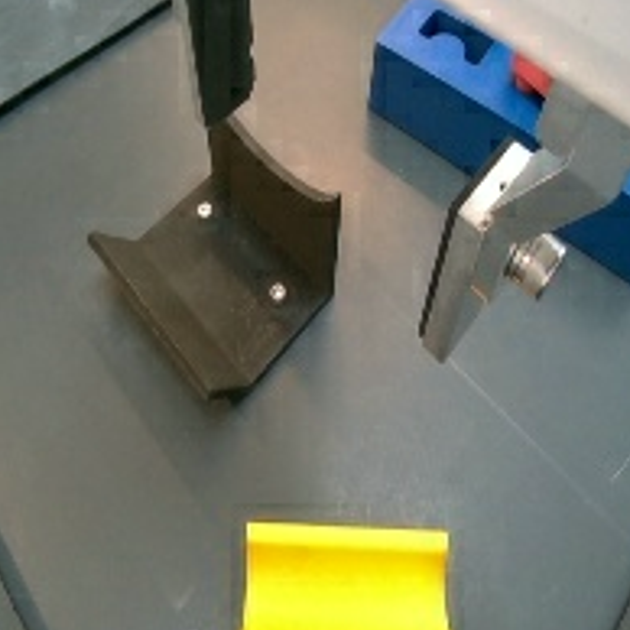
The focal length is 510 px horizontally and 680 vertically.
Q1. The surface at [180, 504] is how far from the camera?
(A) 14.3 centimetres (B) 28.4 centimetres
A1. (B) 28.4 centimetres

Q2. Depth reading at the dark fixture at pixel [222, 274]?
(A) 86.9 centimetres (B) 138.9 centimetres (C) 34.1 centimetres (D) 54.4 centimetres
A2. (C) 34.1 centimetres

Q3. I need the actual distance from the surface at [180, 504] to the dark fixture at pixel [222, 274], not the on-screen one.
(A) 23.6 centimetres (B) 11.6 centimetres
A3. (B) 11.6 centimetres

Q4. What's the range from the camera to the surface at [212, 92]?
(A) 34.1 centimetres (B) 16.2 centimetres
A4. (B) 16.2 centimetres

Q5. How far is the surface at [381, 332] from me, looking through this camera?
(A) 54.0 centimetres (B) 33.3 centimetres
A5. (B) 33.3 centimetres

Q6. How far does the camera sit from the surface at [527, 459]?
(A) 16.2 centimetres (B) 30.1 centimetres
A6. (B) 30.1 centimetres

